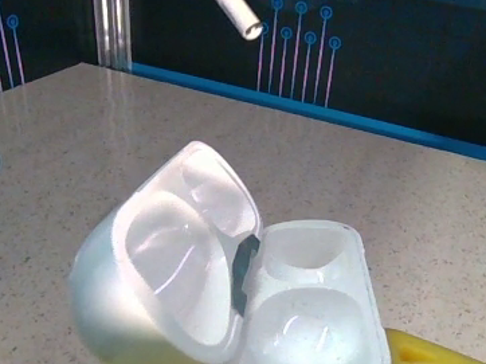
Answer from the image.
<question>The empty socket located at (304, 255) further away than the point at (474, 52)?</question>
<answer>no</answer>
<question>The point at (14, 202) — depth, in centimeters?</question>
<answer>Somewhere near 50.0 centimeters.</answer>
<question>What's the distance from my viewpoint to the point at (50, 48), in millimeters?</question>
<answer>778 millimeters, roughly.</answer>
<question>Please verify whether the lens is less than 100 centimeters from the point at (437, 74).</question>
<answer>yes</answer>
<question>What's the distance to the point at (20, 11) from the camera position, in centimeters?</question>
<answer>The camera is 71.5 centimeters from the point at (20, 11).</answer>
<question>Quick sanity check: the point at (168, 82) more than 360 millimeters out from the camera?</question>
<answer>yes</answer>
